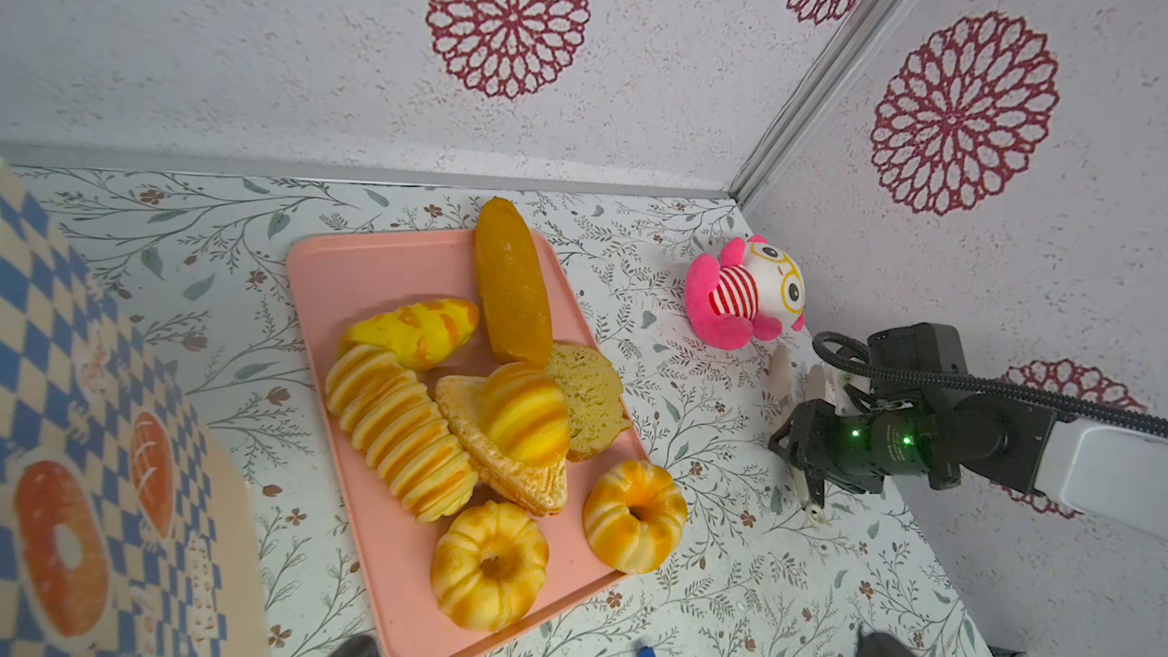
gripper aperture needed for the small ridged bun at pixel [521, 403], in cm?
7.1
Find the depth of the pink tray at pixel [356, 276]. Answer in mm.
485
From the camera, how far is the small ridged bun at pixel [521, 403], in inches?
15.4
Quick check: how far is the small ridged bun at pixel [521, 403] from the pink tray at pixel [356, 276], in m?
0.228
